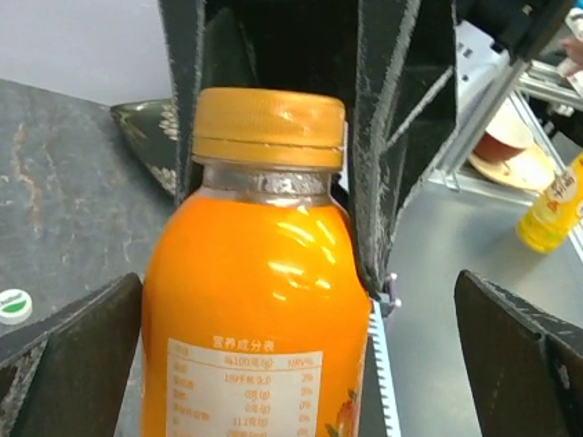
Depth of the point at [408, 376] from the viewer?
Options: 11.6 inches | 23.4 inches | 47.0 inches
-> 23.4 inches
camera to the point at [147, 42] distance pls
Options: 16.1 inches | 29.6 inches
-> 29.6 inches
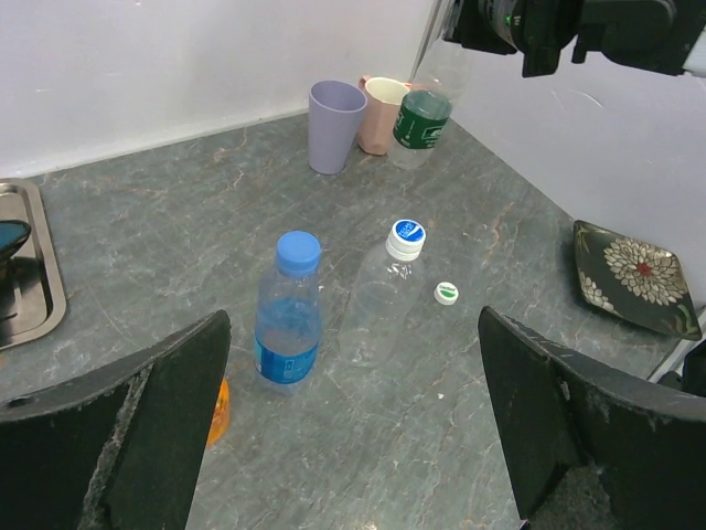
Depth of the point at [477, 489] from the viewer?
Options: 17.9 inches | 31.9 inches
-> 17.9 inches
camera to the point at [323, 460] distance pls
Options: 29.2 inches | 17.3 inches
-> 17.3 inches
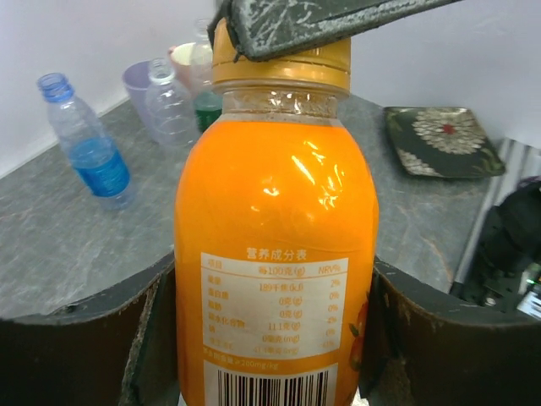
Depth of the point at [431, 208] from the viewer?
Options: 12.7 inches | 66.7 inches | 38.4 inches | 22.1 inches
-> 22.1 inches
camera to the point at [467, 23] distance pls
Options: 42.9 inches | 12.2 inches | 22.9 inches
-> 22.9 inches
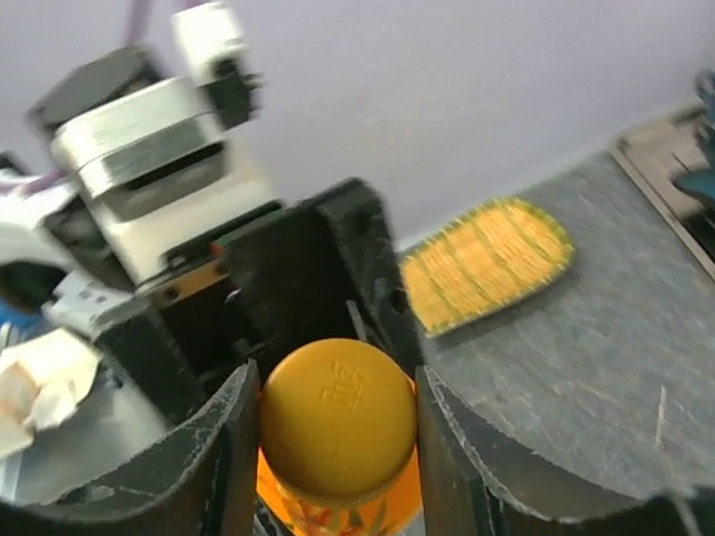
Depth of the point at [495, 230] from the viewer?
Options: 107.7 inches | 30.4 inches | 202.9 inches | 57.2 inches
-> 30.4 inches
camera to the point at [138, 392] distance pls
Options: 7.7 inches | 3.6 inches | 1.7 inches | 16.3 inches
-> 7.7 inches
